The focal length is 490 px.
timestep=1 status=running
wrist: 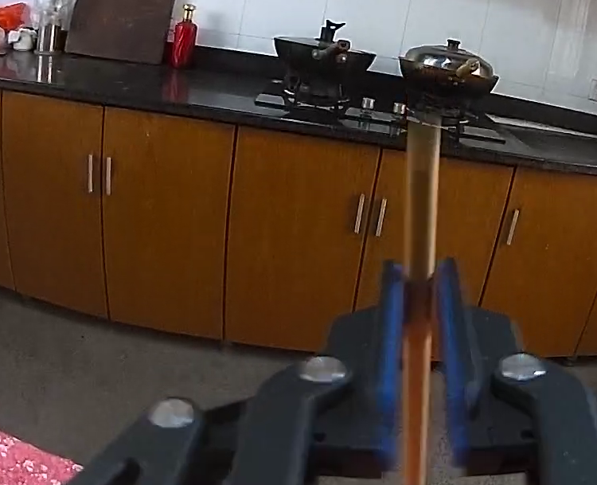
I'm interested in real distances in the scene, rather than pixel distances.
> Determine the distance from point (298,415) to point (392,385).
0.02 m
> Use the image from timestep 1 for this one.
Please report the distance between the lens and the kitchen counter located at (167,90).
1.28 m
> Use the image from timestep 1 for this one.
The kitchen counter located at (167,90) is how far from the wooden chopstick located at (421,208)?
1.30 m
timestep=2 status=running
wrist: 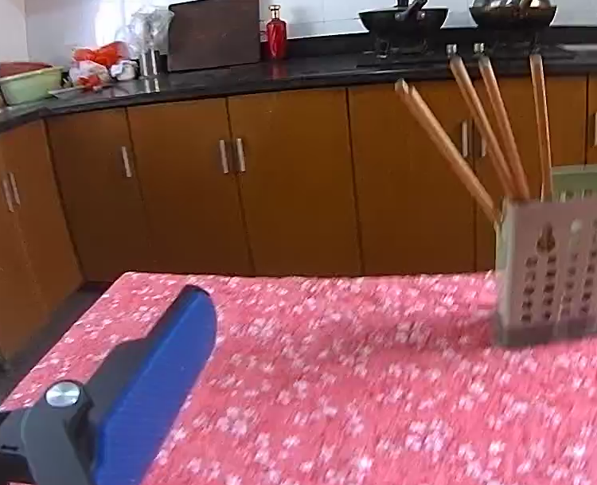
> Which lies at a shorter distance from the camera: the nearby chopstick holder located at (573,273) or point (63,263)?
the nearby chopstick holder located at (573,273)
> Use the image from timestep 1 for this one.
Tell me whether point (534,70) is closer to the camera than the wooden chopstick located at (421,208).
no
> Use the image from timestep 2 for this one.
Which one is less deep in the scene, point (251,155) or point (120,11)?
point (251,155)
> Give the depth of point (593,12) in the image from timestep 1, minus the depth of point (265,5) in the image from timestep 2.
-0.35 m
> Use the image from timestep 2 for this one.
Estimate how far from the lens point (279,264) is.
1.66 m
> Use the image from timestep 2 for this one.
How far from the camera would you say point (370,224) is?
1.54 m
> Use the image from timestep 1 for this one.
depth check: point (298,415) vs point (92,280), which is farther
point (92,280)
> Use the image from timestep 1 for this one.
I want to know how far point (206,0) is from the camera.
1.57 m
